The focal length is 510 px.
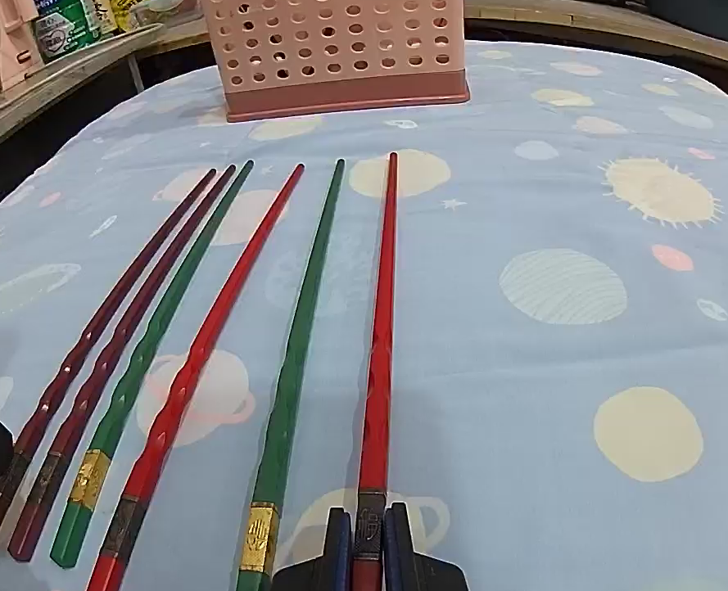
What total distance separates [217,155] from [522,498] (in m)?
0.28

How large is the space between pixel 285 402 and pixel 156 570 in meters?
0.07

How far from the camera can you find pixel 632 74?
42.2 centimetres

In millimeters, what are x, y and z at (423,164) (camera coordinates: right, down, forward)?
(32, -72, 271)

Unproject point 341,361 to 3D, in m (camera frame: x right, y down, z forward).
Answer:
(-0.008, 0.022, 0.168)

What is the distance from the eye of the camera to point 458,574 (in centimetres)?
8.1

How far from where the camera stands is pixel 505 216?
0.734ft

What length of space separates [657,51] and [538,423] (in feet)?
2.17

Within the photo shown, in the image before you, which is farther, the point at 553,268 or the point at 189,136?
the point at 189,136

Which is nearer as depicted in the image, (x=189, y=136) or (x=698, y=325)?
(x=698, y=325)

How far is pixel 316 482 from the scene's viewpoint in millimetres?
134

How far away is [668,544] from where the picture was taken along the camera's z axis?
10.3 cm

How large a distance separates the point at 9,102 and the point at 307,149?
16.82 inches

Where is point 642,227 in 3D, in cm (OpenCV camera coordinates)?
(12.7, -3.7, 21.0)

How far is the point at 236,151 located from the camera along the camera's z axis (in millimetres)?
322

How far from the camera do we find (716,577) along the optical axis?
3.65 inches

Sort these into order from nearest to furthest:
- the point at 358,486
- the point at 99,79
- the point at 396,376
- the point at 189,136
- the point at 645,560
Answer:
the point at 645,560, the point at 358,486, the point at 396,376, the point at 189,136, the point at 99,79

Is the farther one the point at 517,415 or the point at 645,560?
the point at 517,415

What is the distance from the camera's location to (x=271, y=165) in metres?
0.29

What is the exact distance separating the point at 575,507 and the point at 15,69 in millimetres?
913

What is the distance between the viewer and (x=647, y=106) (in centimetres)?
34.2

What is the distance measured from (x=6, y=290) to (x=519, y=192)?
0.29m

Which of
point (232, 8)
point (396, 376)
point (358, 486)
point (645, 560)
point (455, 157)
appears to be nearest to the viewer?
point (645, 560)
